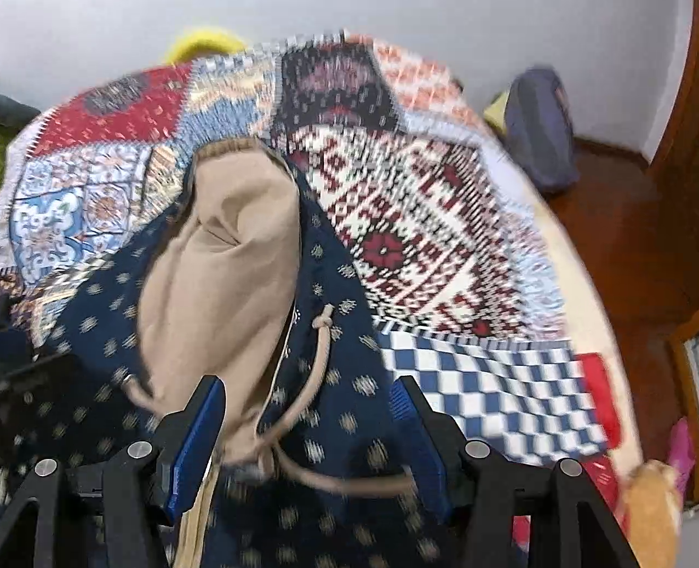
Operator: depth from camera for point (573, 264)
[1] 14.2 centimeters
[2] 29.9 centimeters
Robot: [2]
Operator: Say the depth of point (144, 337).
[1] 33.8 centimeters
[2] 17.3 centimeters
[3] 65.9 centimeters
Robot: [2]
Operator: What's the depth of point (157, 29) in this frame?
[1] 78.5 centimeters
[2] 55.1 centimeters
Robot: [1]
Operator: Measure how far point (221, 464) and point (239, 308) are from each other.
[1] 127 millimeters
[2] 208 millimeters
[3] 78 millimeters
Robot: [3]
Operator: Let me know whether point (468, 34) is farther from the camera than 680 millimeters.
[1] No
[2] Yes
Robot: [2]
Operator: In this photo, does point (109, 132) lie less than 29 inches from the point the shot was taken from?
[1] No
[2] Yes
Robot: [2]
